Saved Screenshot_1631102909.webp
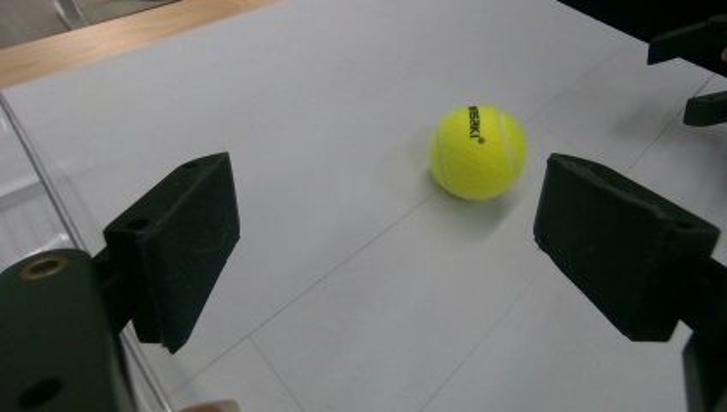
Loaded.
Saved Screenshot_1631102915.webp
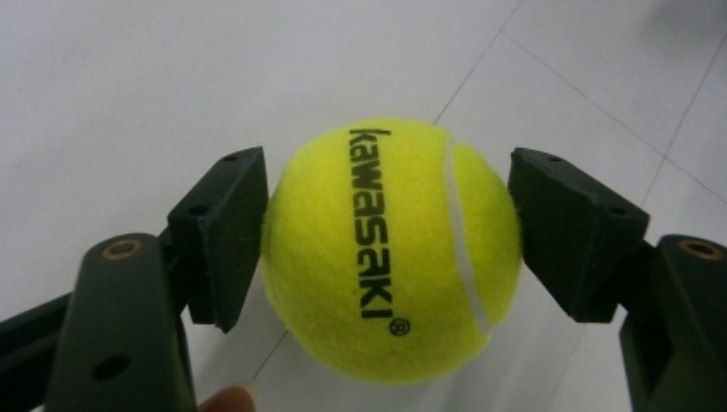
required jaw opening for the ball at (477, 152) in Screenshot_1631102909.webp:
0.06 metres.
